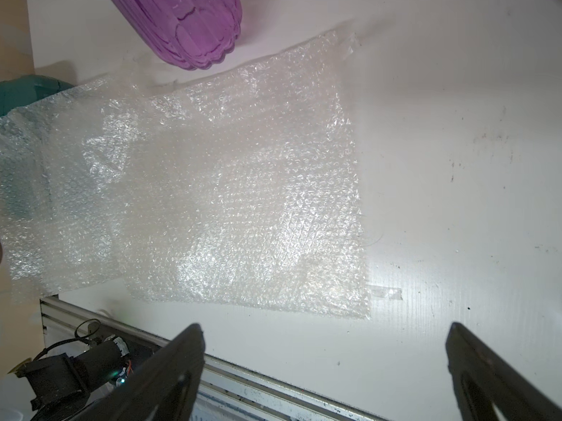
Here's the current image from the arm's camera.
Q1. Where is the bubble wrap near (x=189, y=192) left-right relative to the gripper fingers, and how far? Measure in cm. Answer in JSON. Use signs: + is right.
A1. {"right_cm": -19.0}

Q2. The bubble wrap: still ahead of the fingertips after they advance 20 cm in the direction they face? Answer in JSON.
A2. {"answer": true}

